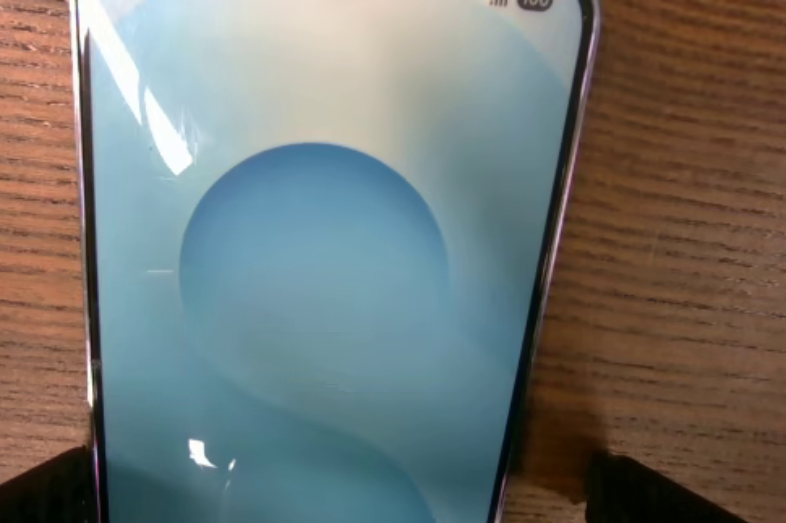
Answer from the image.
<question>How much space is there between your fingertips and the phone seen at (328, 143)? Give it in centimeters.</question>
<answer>5.9</answer>
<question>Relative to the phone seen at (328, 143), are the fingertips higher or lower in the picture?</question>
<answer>lower</answer>
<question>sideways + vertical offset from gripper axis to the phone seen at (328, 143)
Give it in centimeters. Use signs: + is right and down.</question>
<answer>-0.3, -5.8</answer>
